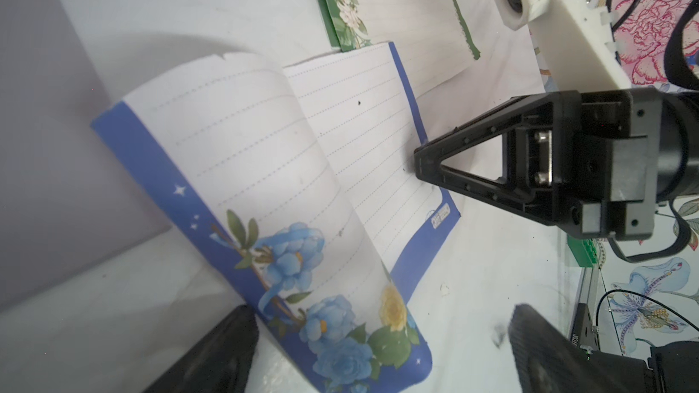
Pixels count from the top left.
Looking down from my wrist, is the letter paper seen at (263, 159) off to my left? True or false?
true
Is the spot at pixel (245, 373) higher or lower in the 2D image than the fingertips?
lower
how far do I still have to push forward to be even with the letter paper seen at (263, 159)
1.9 cm
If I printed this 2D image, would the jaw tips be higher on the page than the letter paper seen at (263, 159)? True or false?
false
